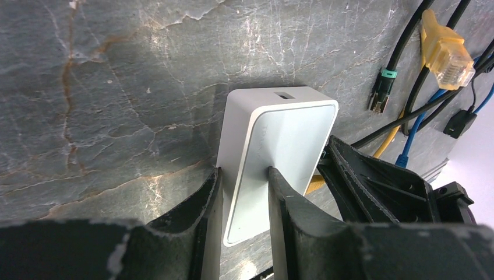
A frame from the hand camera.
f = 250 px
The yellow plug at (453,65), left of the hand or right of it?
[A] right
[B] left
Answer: [A]
